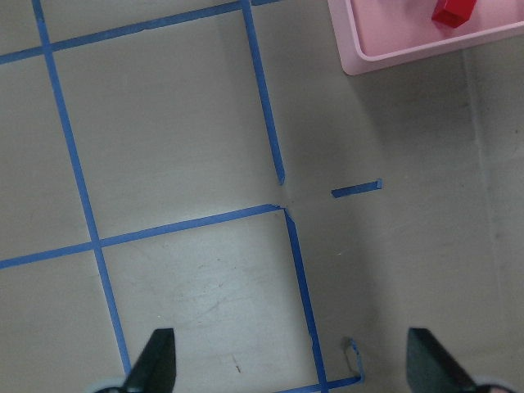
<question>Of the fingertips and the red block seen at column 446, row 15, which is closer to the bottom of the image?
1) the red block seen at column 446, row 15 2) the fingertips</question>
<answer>2) the fingertips</answer>
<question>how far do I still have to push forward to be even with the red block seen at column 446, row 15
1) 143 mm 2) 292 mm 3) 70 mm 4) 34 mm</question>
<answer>2) 292 mm</answer>
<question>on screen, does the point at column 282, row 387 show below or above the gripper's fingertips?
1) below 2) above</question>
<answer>1) below</answer>
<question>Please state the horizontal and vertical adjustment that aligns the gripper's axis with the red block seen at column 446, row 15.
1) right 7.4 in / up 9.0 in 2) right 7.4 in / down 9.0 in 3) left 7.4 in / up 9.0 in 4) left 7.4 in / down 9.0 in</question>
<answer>1) right 7.4 in / up 9.0 in</answer>
